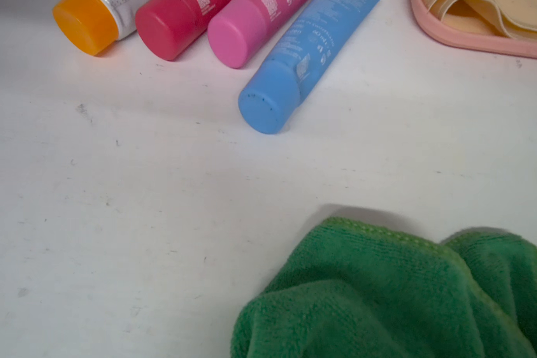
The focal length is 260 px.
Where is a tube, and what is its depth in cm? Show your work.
Location: (298, 60)
Endpoints: (283, 36), (326, 68)
Apparent size = sqrt((326 - 283)^2 + (68 - 36)^2) = 54 px
True size: about 3.1 cm
Distance = focal length * true size / apparent size = 260 * 3.1 / 54 = 14.9 cm
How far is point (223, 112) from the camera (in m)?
0.15
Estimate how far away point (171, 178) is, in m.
0.14
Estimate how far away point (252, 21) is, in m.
0.15
